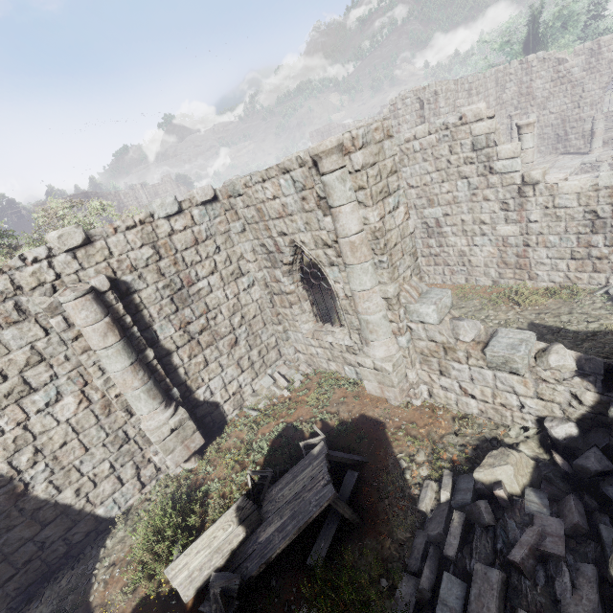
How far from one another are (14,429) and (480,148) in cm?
1433

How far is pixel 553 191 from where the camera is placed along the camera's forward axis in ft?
30.0

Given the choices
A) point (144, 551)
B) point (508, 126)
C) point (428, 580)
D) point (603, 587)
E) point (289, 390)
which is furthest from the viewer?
point (508, 126)

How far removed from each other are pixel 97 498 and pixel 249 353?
5.25 meters

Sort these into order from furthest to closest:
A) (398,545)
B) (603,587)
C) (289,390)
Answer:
(289,390) → (398,545) → (603,587)

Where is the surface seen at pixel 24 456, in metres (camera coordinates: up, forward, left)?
(-3.18, 6.51, 5.99)

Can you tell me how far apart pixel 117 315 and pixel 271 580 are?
629 centimetres

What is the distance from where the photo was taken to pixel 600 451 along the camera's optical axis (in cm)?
509

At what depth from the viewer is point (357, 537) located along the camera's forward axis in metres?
5.65

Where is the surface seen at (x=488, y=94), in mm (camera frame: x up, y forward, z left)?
(15758, 22766, -13553)

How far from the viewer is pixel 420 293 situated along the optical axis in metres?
6.87

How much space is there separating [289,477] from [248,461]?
194cm

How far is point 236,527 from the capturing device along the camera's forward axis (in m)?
6.19

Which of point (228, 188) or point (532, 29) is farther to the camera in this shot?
point (532, 29)

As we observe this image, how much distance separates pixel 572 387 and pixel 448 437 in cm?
259

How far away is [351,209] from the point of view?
19.5 feet

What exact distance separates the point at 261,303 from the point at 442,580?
314 inches

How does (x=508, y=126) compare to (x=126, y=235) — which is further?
(x=508, y=126)

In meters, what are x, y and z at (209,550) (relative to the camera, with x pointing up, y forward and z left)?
(-4.74, 5.96, 1.89)

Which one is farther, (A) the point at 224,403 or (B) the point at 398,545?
(A) the point at 224,403

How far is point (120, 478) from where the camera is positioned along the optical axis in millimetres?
7867

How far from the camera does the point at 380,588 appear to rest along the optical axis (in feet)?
16.1

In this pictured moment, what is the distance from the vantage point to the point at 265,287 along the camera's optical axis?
9.97 metres
